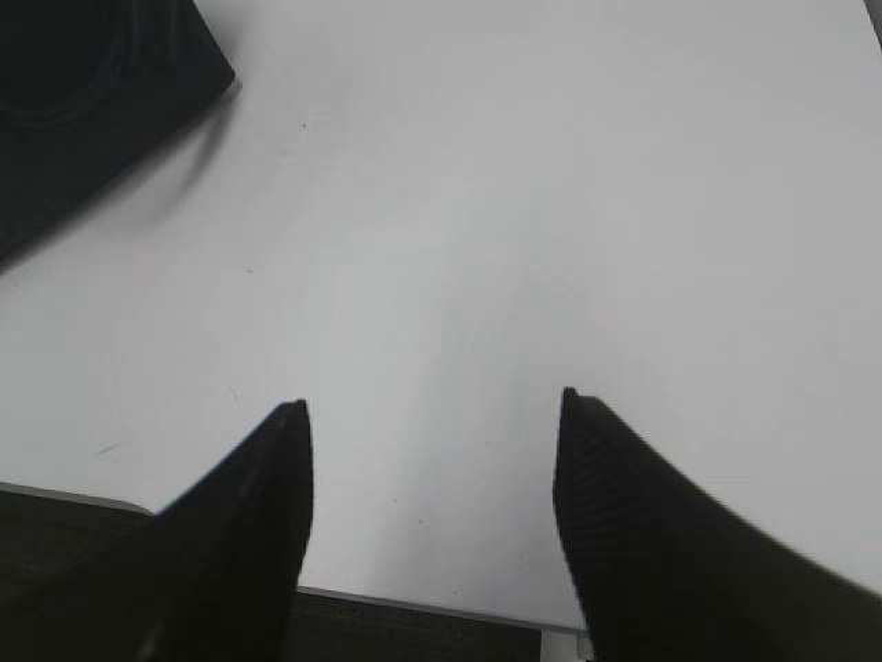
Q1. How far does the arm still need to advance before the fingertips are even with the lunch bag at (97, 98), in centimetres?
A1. 29.2

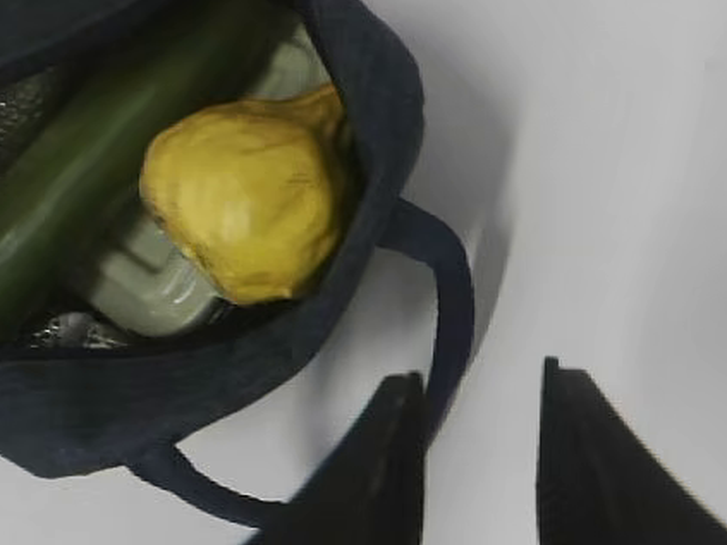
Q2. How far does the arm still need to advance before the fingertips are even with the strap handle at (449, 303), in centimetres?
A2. 19.6

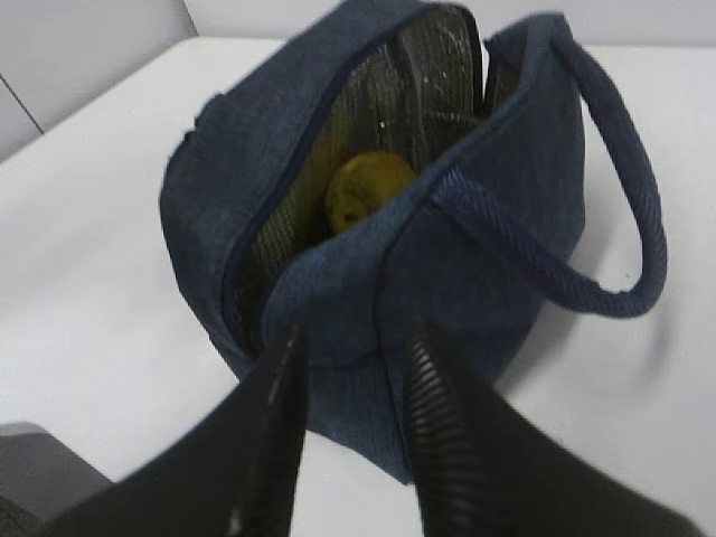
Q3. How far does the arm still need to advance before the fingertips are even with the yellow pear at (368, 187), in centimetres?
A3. 22.1

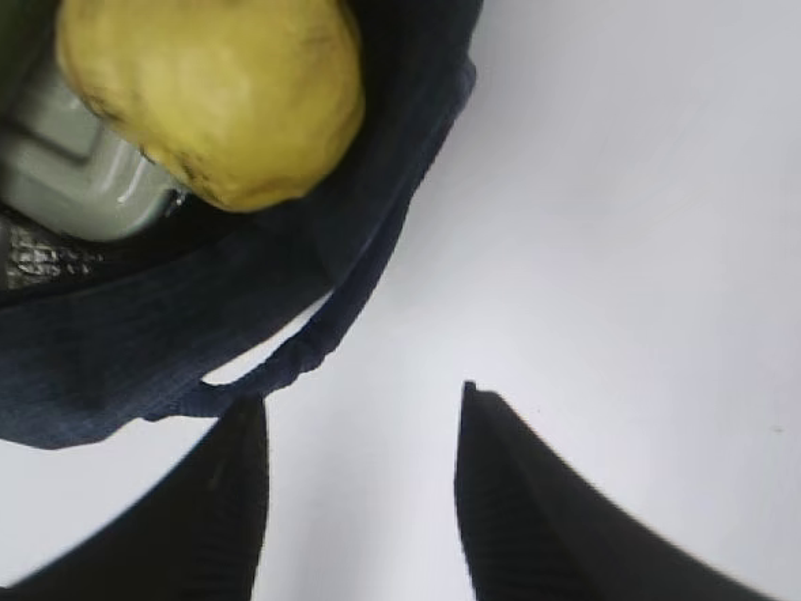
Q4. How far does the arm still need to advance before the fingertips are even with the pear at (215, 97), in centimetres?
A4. 5.3

